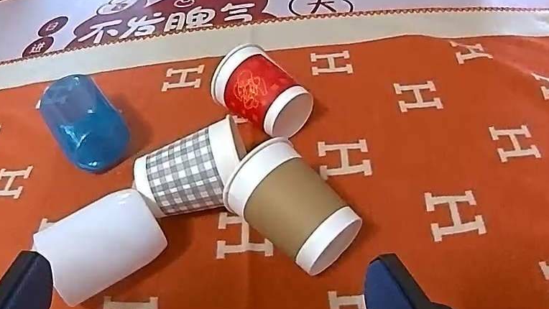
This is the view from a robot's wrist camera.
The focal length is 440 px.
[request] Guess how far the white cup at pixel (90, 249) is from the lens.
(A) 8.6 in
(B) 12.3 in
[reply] B
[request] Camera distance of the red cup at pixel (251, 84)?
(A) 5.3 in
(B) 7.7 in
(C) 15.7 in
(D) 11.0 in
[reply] C
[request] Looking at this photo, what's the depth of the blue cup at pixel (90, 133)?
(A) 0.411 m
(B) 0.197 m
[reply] A
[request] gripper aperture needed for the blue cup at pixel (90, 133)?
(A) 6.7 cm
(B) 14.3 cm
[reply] A
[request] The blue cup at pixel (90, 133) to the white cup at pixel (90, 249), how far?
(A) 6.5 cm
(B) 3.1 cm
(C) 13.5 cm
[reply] C
